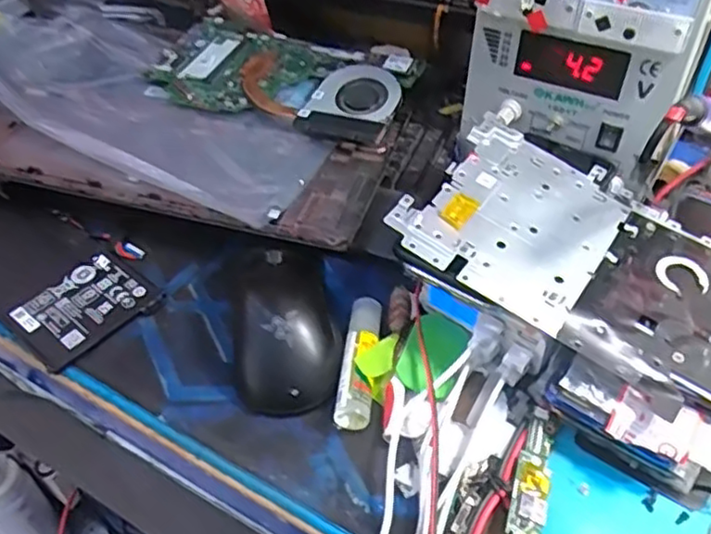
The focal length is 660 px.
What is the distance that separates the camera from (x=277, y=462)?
0.370 m

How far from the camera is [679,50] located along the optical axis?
393mm

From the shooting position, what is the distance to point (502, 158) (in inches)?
17.14

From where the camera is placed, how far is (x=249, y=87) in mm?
558

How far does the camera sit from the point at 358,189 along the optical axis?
479mm

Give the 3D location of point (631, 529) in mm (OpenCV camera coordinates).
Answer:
(138, 131, 330)

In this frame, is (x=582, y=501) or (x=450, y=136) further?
(x=450, y=136)

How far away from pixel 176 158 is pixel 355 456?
0.905 feet

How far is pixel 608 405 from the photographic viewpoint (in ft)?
1.122

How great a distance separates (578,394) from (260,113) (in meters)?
0.339

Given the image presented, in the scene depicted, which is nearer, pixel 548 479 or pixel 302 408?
pixel 548 479

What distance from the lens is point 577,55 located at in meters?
0.436

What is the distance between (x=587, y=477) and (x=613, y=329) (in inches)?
3.15

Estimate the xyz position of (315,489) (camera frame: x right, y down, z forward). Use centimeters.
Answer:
(-2.2, 12.0, 35.6)

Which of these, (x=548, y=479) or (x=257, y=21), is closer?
(x=548, y=479)

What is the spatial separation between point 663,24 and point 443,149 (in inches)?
7.22

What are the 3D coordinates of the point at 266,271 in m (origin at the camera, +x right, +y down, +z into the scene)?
(-0.058, 0.003, 0.427)

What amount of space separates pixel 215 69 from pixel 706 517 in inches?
19.49

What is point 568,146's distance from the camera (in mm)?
475

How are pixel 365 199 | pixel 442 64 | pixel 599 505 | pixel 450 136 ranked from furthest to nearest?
pixel 442 64 > pixel 450 136 > pixel 365 199 > pixel 599 505

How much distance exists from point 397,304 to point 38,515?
2.971 ft

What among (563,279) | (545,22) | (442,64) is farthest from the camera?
(442,64)

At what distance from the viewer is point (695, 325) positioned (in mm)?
364
